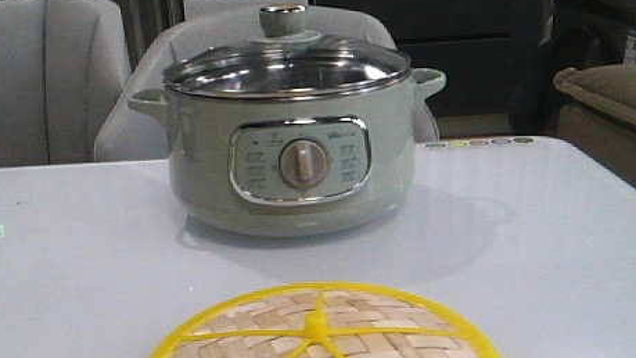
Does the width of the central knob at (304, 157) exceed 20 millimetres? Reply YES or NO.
YES

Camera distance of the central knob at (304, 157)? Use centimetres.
Looks like 56.3 centimetres.

